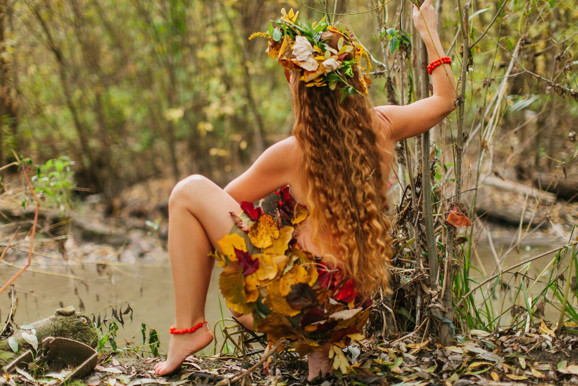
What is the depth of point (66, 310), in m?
1.881
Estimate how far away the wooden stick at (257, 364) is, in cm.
149.8
